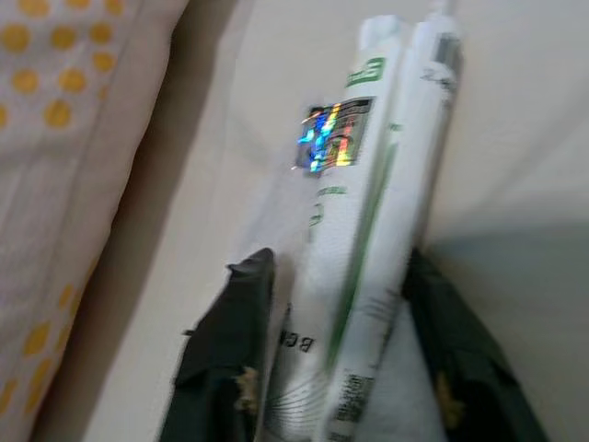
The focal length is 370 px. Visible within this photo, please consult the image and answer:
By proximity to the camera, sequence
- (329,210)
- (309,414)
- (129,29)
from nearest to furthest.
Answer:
(309,414), (329,210), (129,29)

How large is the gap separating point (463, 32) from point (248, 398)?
0.107 meters

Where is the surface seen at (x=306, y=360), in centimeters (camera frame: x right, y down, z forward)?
(0.3, 3.6, 9.7)

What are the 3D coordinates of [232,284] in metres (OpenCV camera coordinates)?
(-0.018, 0.018, 0.107)

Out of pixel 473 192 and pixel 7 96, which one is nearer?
pixel 473 192

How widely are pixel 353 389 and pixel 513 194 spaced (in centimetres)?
6.1

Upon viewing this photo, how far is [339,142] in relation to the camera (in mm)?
113

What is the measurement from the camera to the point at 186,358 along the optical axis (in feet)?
0.261

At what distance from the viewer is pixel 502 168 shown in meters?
0.093

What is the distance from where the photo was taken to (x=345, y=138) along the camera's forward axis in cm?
11.2

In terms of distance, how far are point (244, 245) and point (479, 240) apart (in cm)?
8.1

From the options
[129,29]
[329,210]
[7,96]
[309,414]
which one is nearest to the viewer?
[309,414]

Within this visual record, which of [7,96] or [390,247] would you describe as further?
[7,96]

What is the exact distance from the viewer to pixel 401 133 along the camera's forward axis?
0.103 m

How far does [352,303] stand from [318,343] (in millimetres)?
13

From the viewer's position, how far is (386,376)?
0.092 m

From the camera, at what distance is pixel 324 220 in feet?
0.372

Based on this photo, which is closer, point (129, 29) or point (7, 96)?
point (7, 96)

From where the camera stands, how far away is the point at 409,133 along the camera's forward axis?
103mm

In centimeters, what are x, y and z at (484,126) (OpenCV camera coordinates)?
(4.8, -2.4, 9.6)

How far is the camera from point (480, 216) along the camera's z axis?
0.308 feet

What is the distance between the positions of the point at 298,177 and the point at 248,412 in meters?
0.073
